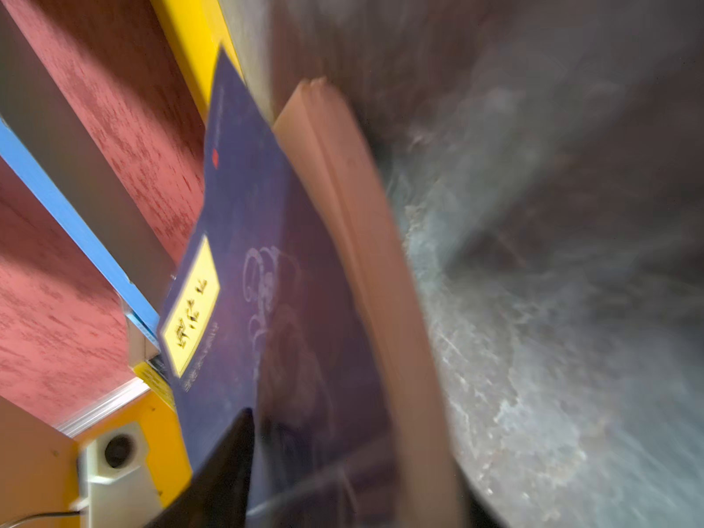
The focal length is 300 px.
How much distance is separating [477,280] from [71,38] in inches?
18.04

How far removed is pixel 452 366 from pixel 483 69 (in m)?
0.12

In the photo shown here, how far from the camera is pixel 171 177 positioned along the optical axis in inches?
18.28

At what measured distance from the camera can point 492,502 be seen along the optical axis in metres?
0.18

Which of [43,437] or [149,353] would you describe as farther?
[43,437]

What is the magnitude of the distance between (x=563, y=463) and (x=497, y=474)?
0.06 m

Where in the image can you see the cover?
(273, 273)

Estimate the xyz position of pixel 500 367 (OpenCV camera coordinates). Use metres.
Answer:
(0.053, 0.035, 0.115)

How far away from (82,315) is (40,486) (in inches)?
11.05

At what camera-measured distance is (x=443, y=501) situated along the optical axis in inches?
2.49

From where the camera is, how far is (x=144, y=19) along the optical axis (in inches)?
12.54

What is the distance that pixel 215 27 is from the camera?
0.18 metres

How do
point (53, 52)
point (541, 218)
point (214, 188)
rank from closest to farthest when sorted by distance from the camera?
1. point (541, 218)
2. point (214, 188)
3. point (53, 52)

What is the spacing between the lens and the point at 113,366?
2.271 feet

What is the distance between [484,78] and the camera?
0.07 meters

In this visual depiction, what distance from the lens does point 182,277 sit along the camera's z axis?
162mm

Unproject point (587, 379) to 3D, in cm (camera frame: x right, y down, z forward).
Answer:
(6.2, 2.8, 8.6)

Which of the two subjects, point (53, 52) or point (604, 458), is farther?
point (53, 52)
